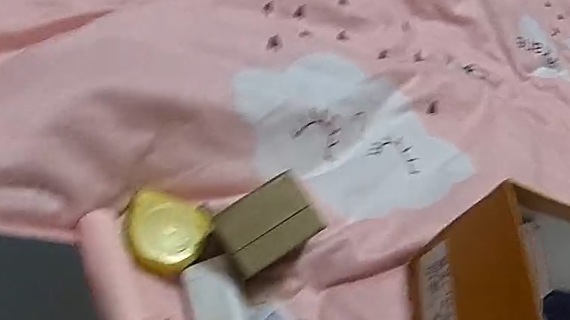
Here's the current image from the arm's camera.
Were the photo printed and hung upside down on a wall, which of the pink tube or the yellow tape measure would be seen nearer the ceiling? the pink tube
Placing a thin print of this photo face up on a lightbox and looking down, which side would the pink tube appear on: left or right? left
